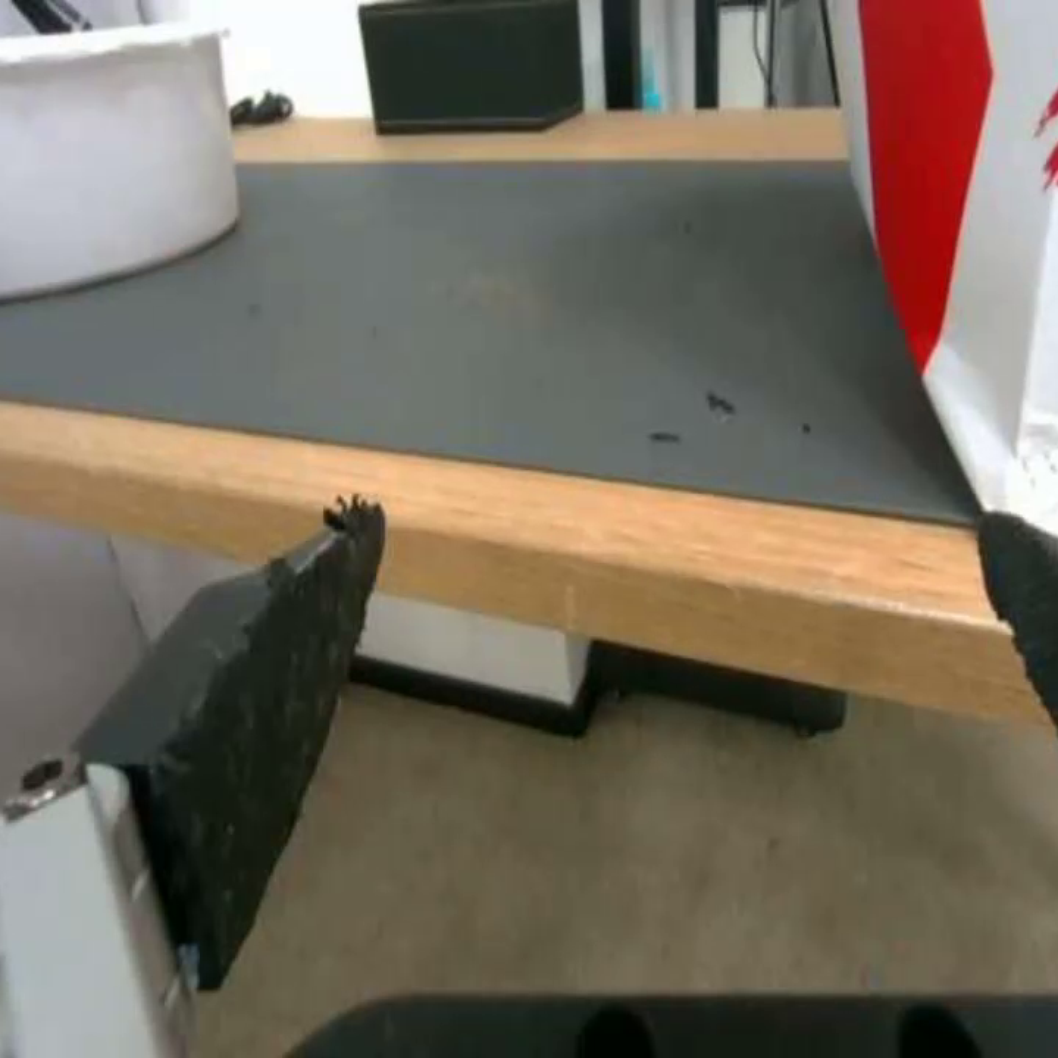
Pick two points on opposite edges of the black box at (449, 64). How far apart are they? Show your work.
Real size: about 22.9 cm
Endpoints: (367, 66), (580, 63)
Size in pixels = sqrt((580 - 367)^2 + (66 - 63)^2) = 213 px
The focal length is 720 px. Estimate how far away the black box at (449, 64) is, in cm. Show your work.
Distance from the camera = focal length * real size / size in pixels = 720 * 22.9 / 213 = 77.4 cm
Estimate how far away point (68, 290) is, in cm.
43.9
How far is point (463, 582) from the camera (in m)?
0.232
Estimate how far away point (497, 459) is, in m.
0.253
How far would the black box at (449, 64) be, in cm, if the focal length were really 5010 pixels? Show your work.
Distance from the camera = focal length * real size / size in pixels = 5010 * 22.9 / 213 = 538.6 cm
